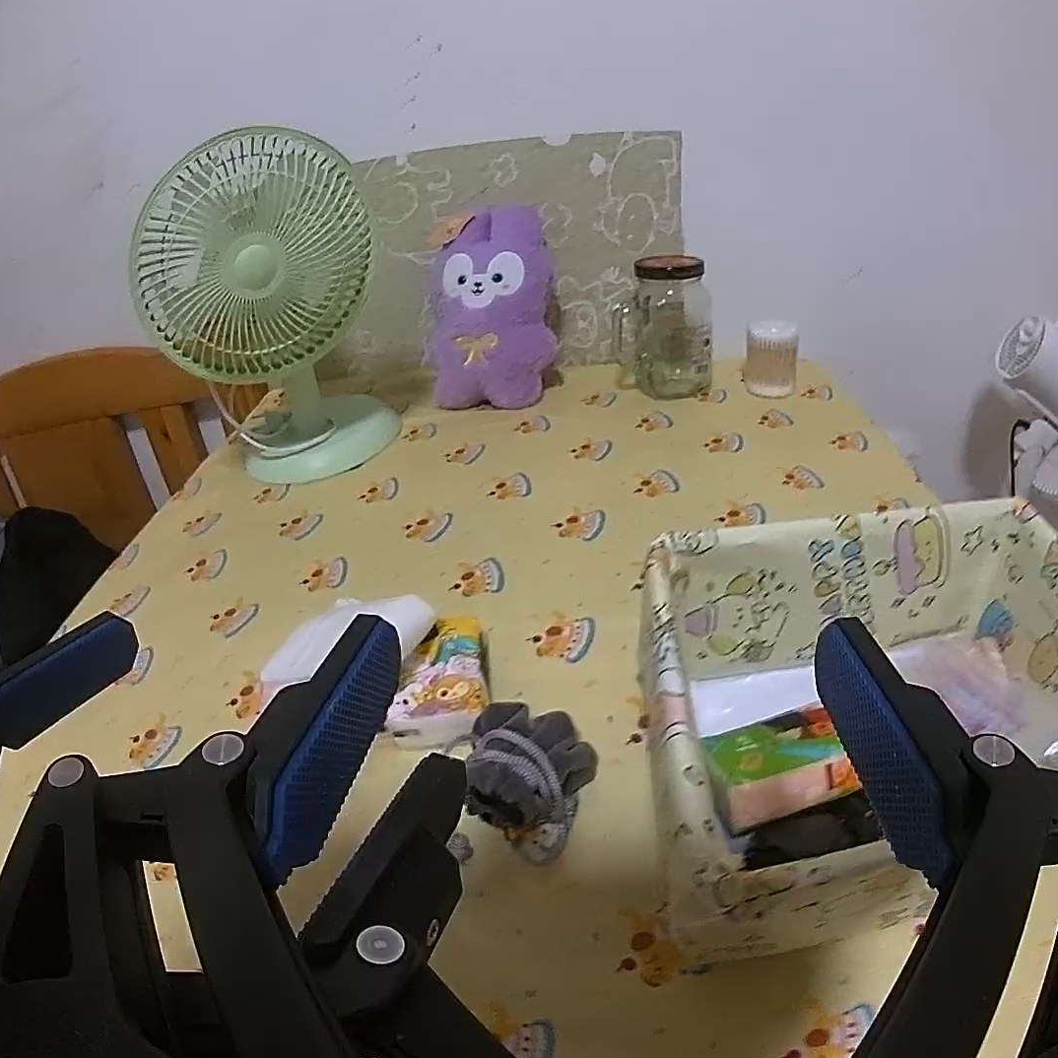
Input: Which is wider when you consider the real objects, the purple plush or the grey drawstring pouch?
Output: purple plush
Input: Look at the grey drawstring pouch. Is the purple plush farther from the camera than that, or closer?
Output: farther
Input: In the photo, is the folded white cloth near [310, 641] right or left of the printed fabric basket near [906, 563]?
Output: left
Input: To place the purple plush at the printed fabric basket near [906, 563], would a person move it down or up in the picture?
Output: down
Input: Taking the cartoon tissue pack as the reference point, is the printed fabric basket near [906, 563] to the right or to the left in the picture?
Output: right
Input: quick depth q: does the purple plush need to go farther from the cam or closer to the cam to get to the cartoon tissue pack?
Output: closer
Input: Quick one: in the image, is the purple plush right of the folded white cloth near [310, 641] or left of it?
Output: right
